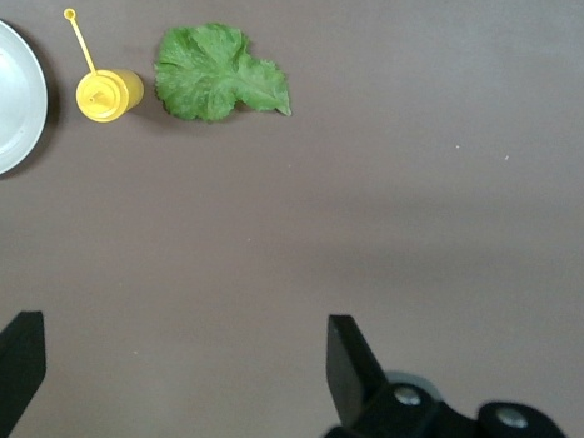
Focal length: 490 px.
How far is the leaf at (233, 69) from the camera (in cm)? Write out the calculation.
Physical size ≈ 14.3 cm
Edge pixels: (157, 76), (278, 66)
Size in pixels = √((278 - 157)² + (76 - 66)²) = 121 px
Depth = focal length · physical size / size in pixels = 490 · 14.3 / 121 = 57.9 cm
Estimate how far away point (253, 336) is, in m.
0.630
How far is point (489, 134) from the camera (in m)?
0.594
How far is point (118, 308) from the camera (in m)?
0.622
